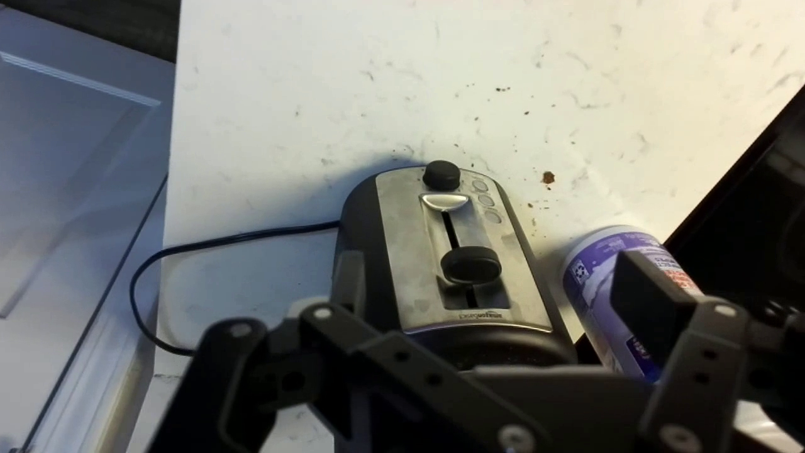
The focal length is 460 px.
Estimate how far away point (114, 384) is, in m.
0.51
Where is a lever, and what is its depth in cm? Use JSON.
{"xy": [472, 264], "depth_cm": 27.1}
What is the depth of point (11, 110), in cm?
81.8
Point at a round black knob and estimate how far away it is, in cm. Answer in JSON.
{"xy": [442, 175], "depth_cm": 34.7}
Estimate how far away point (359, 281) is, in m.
0.14
